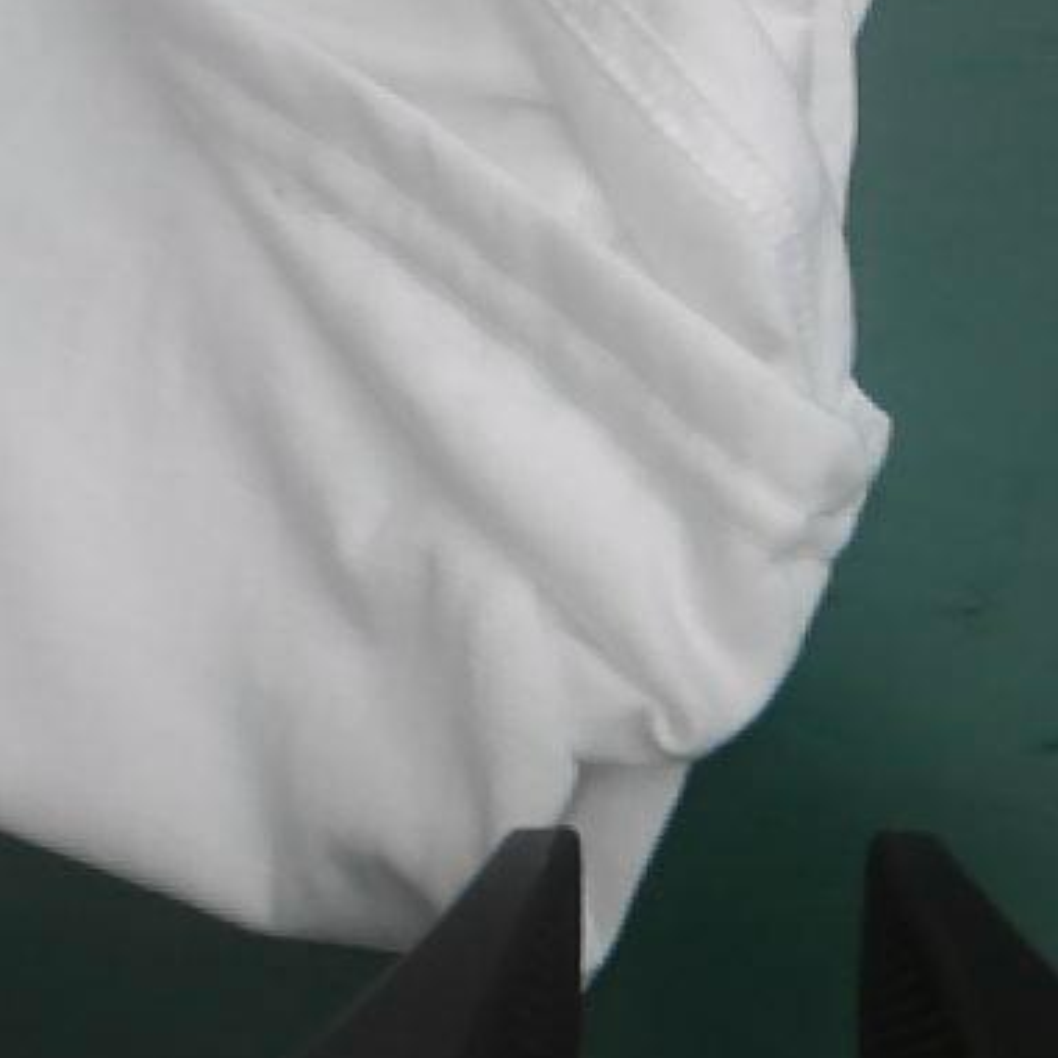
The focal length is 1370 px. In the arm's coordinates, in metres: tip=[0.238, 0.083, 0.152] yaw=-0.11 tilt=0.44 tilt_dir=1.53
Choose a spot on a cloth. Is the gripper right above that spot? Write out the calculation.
Cloth: pixel (354, 445)
Going straight down, the gripper lands at: (727, 839)
Gap right in the picture ≈ -0.051 m
Gap up in the picture ≈ 0.053 m
Picture right, in the arm's axes = (cos(yaw), sin(yaw)) = (cos(-0.11), sin(-0.11)) = (0.994, -0.110)
Picture up, in the arm's axes = (-sin(yaw), cos(yaw)) = (0.110, 0.994)
Move = gap right × picture right + gap up × picture up = -0.051 × (0.994, -0.110) + 0.053 × (0.110, 0.994) = (-0.045, 0.058) m
Target = tip + move = (0.238, 0.083) + (-0.045, 0.058) = (0.193, 0.141) m
Length of the move = √((-0.045)² + 0.058²) = 0.073 m
Lined up (within 0.02 m)? 0.073 ≥ 0.02, so no
